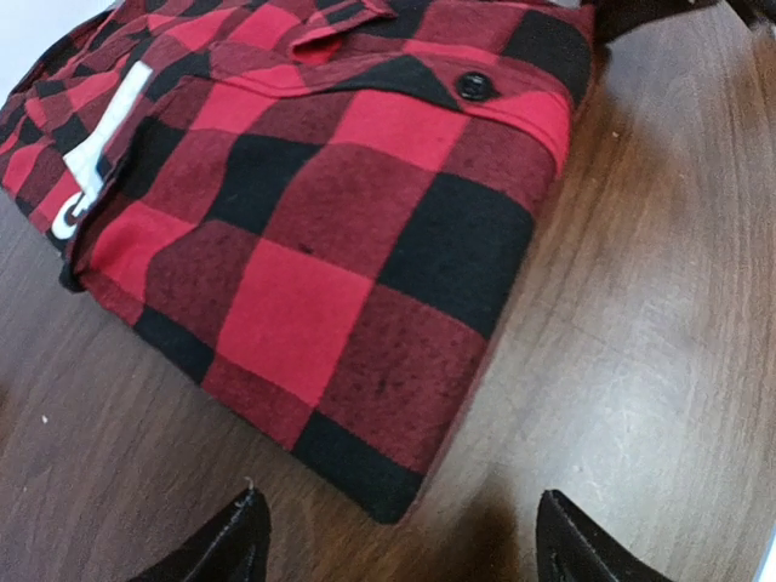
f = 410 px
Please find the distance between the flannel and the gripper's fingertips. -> About 98 mm.
